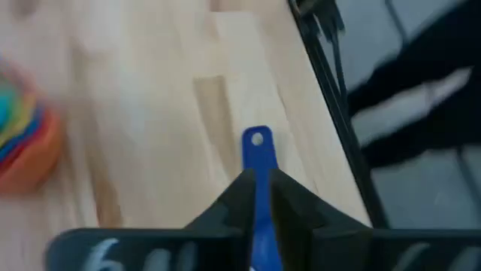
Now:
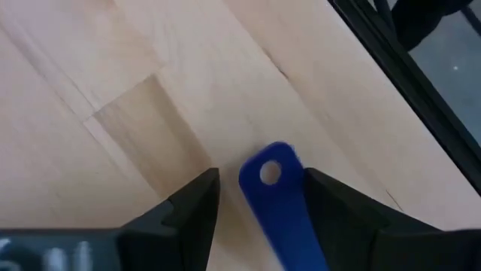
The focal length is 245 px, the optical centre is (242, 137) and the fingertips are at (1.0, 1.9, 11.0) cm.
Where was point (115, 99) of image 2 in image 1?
[203, 78]
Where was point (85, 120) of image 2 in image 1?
[188, 80]
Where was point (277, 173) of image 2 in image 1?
[260, 141]
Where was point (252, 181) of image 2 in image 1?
[247, 140]
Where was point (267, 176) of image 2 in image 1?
[255, 141]
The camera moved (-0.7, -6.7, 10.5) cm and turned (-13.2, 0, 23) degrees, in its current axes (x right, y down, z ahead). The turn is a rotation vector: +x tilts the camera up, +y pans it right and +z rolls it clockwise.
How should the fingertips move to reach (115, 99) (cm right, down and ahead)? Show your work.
Same point in image 1: (203, 78)
Lens distortion: small
With the camera's turn undone = (203, 78) rotated by (13.2, 0, -23) degrees = (167, 38)
Shift in y = 38 - 99 = -61 px
Pixels from centre = 38 - 137 = -99 px
Depth = (focal length · move down - pixels from centre · move ahead) / shift = (245 · (-6.7) - (-99) · 10.5) / (-61) = (-1641.5 - (-1039.5)) / (-61) = -602 / (-61) = 9.9 cm
Right of the camera = (x - centre x) · depth / focal length = (115 - 242) · 9.9 / 245 = -5.1 cm
Down from the camera = (y - centre y) · depth / focal length = (99 - 137) · 9.9 / 245 = -1.5 cm
From the fingertips = (right, down, depth) - fingertips = (-5.1, -1.5, 9.9) - (1.0, 1.9, 11.0) = (-6.1, -3.4, -1.1) cm
Would the fingertips close on that exact spot? no
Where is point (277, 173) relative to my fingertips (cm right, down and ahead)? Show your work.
Same point in image 1: (260, 141)
Lens distortion: small
With the camera's turn undone = (260, 141) rotated by (13.2, 0, -23) degrees = (249, 78)
Shift in y = 78 - 173 = -95 px
Pixels from centre = 78 - 137 = -59 px
Depth = (focal length · move down - pixels from centre · move ahead) / shift = (245 · (-6.7) - (-59) · 10.5) / (-95) = (-1641.5 - (-619.5)) / (-95) = -1022 / (-95) = 10.8 cm
Right of the camera = (x - centre x) · depth / focal length = (277 - 242) · 10.8 / 245 = 1.5 cm
Down from the camera = (y - centre y) · depth / focal length = (173 - 137) · 10.8 / 245 = 1.6 cm
From the fingertips = (right, down, depth) - fingertips = (1.5, 1.6, 10.8) - (1.0, 1.9, 11.0) = (0.5, -0.3, -0.2) cm
Would the fingertips close on that exact spot? yes
